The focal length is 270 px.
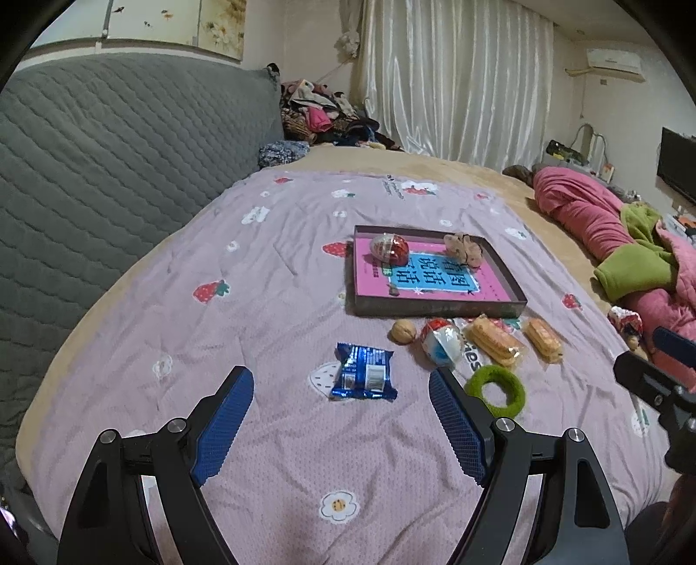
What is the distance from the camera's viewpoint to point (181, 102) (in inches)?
21.69

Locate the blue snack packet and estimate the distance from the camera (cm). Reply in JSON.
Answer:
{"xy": [364, 377], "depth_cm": 28.6}

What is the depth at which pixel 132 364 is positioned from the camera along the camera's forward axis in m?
0.267

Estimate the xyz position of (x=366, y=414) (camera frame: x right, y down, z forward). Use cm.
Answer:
(2.4, 12.4, 26.7)

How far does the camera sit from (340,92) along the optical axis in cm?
198.5

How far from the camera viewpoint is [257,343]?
33.4 centimetres

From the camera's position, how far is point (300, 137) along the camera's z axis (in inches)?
61.19

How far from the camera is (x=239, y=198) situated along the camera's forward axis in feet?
2.307

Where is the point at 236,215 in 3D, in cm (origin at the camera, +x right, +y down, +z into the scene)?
(-27.3, -21.1, 62.7)

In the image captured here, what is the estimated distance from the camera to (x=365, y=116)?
6.981ft

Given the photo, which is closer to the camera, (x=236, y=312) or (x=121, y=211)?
(x=236, y=312)

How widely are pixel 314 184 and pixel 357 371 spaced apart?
0.707 metres

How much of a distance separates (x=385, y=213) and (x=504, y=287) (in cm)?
35.3

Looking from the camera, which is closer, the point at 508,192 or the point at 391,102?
the point at 508,192

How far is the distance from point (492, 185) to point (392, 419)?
1.285 meters

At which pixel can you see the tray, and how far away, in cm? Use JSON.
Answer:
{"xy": [435, 310], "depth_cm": 39.9}

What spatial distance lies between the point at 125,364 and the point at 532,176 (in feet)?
6.801

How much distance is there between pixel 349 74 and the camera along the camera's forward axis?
6.432ft

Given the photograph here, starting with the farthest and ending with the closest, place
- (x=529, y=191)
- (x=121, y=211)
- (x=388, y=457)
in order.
(x=529, y=191)
(x=121, y=211)
(x=388, y=457)
